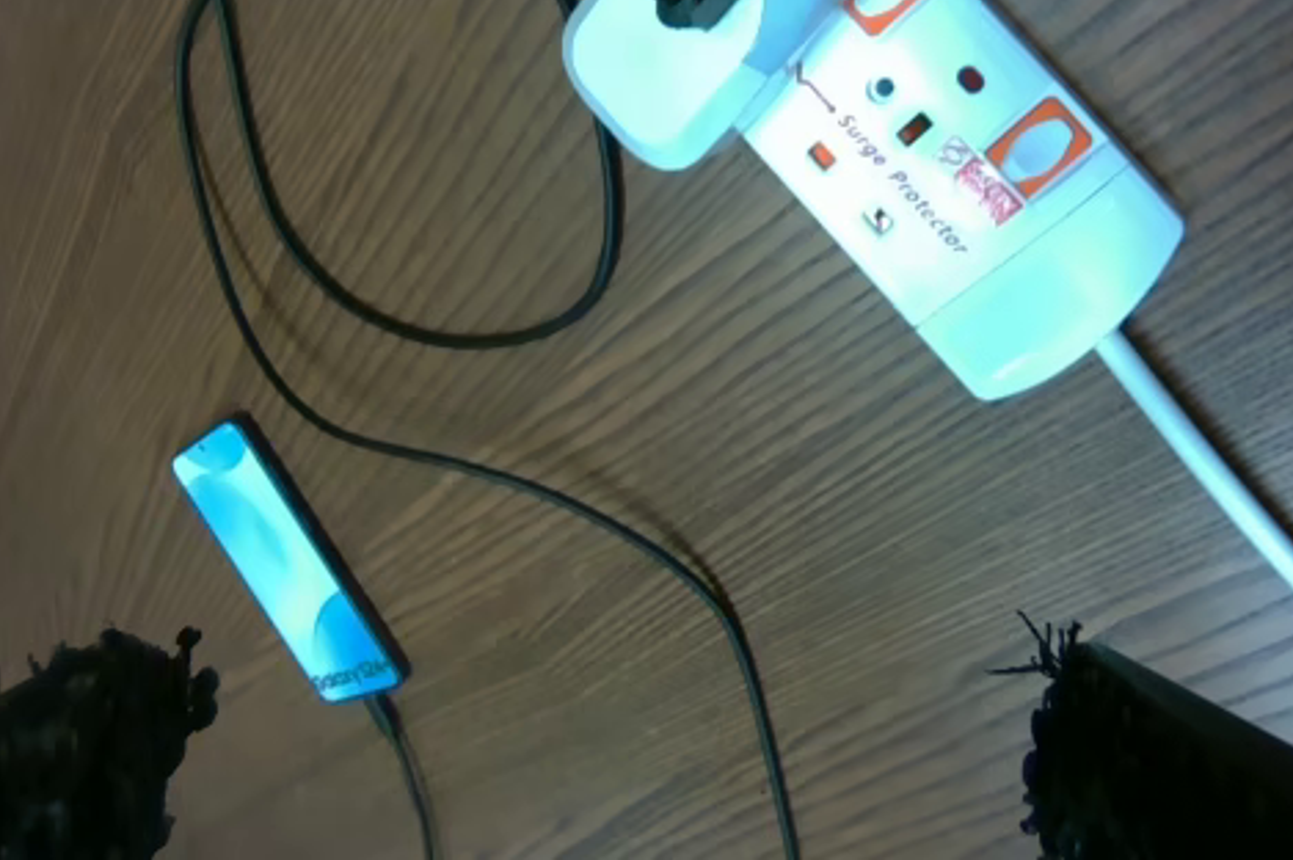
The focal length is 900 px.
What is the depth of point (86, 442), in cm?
51.9
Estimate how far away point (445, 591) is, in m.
0.416
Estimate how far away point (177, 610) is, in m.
0.542
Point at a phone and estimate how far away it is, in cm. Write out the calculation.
Pixel: (252, 505)
Endpoints: (206, 436), (371, 694)
Apparent size = sqrt((371 - 206)^2 + (694 - 436)^2) = 306 px
Actual size ≈ 15.5 cm
Depth = focal length * actual size / apparent size = 900 * 15.5 / 306 = 45.6 cm
